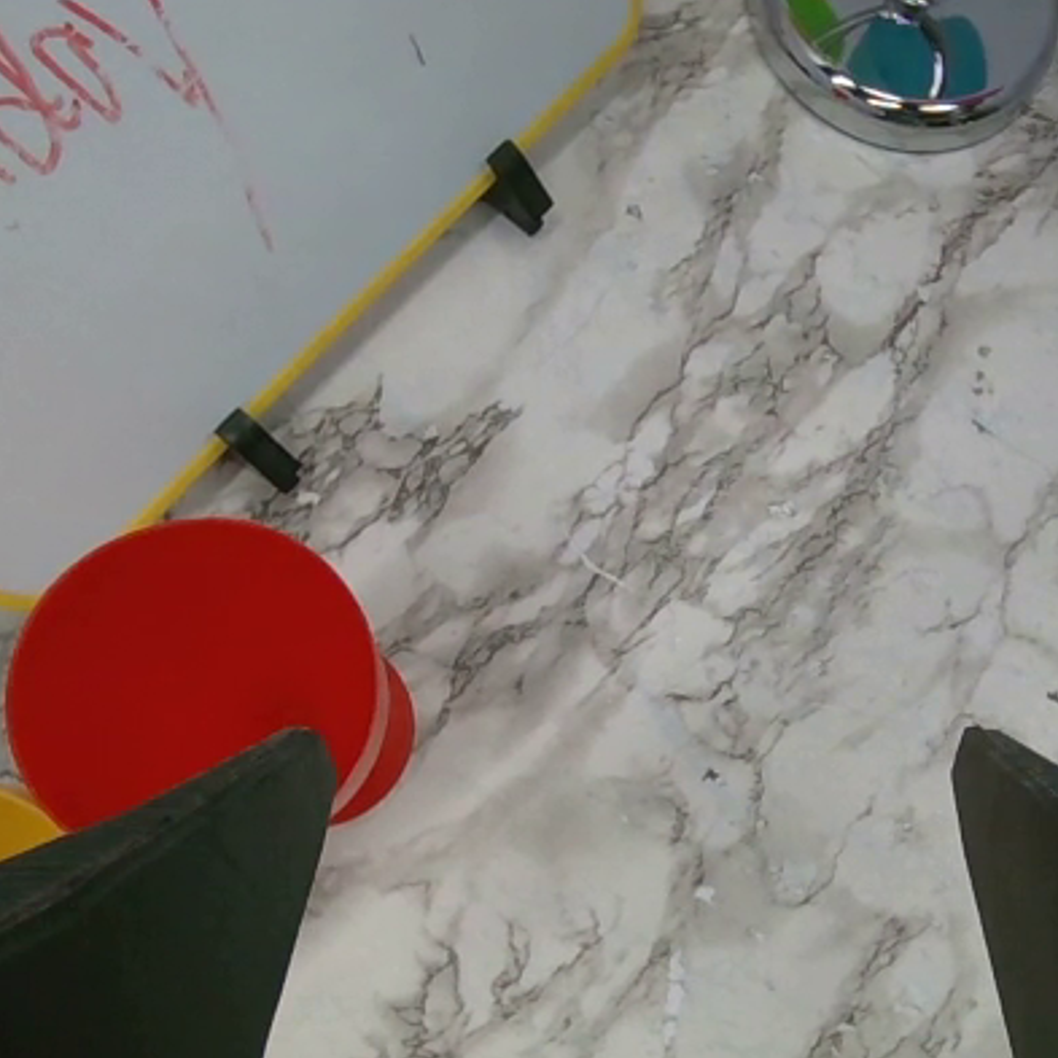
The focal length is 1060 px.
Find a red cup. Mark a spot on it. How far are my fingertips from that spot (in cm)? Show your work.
Where the fingertips would meet: pixel (642, 753), depth ≈ 14.9 cm
Red cup: pixel (192, 639), depth ≈ 28.4 cm
Forward = object depth − fingertip depth = 28.4 − 14.9 = 13.5 cm
Right of the fingertips ≈ -12.8 cm
Down from the fingertips ≈ -1.3 cm
Total distance = √(forward² + right² + down²) = √(13.5² + (-12.8)² + (-1.3)²) = 18.6 cm
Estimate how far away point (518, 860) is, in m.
0.411
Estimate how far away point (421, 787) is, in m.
0.410
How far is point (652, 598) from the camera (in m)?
0.434
